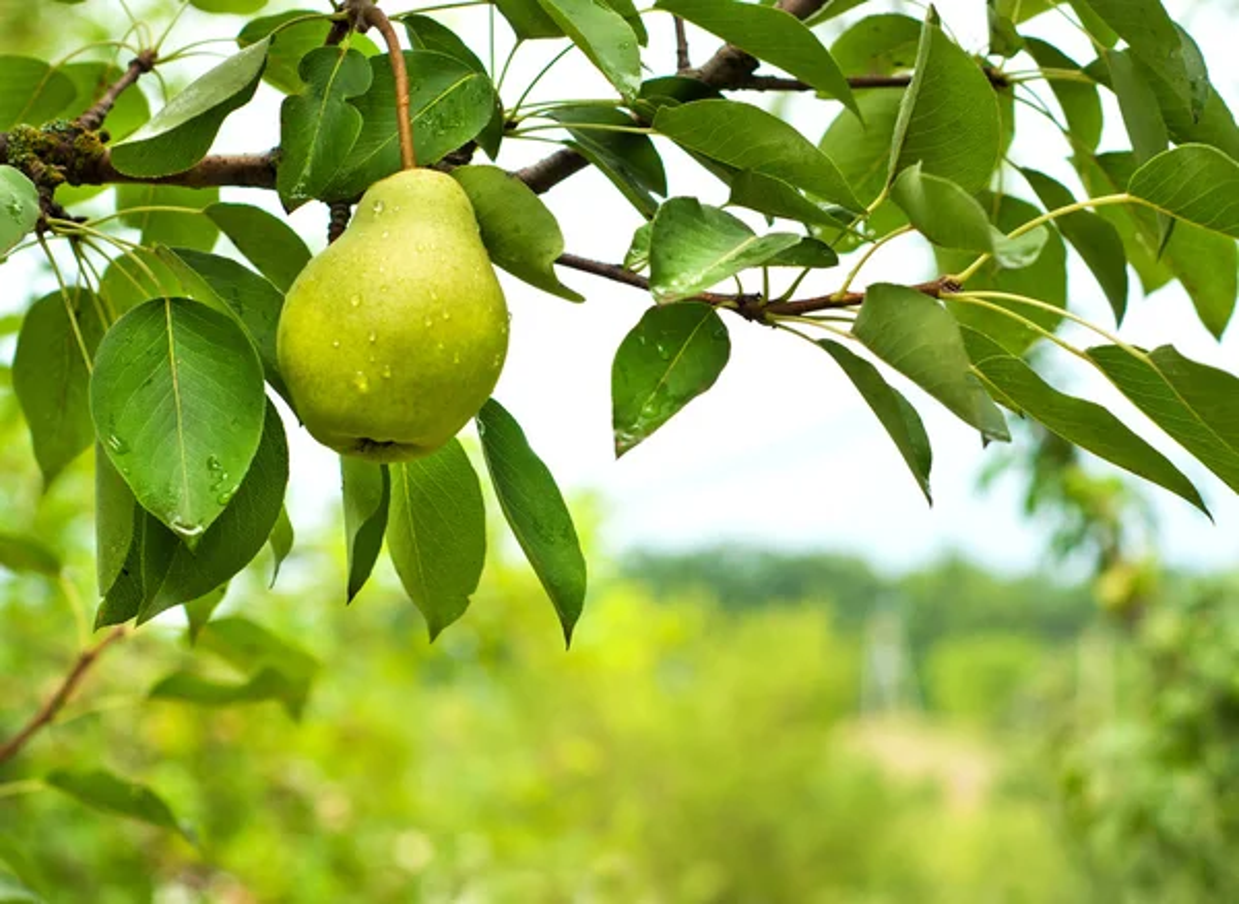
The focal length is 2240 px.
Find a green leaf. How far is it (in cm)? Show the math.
Position in the image: (178, 409)
Edge pixels: (166, 300), (195, 539)
Span in pixels = √((195 - 166)² + (539 - 300)²) = 241 px
Real span ≈ 7.1 cm
Distance from the camera = focal length × real span / span in pixels = 2240 × 7.1 / 241 = 66.0 cm
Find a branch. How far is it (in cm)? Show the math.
Position in the image: (750, 300)
Edge pixels: (556, 263), (957, 287)
Span in pixels = √((957 - 556)² + (287 - 263)²) = 402 px
Real span ≈ 11.9 cm
Distance from the camera = focal length × real span / span in pixels = 2240 × 11.9 / 402 = 66.3 cm
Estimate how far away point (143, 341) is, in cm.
67.4
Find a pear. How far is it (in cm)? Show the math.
Position in the image: (395, 325)
Edge pixels: (358, 457), (438, 172)
Span in pixels = √((438 - 358)² + (457 - 172)²) = 296 px
Real span ≈ 8.4 cm
Distance from the camera = focal length × real span / span in pixels = 2240 × 8.4 / 296 = 63.6 cm
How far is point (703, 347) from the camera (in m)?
0.65
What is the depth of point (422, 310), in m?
0.63
